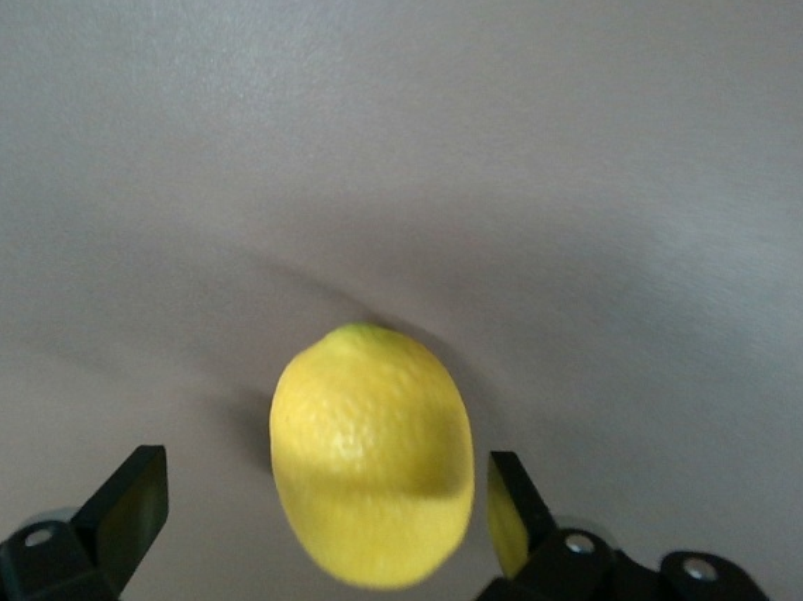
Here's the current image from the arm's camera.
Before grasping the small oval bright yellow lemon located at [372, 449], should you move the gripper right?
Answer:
yes
